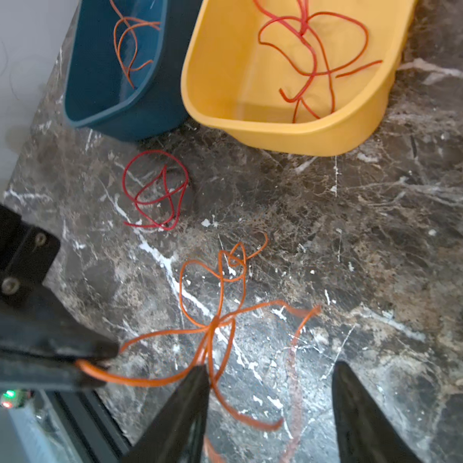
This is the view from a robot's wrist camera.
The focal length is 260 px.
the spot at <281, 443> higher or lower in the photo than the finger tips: Lower.
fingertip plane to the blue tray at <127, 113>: 21.5 centimetres.
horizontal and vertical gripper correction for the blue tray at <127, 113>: Left: 13.7 centimetres, up: 6.8 centimetres.
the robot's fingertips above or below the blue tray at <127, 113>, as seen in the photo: Below.
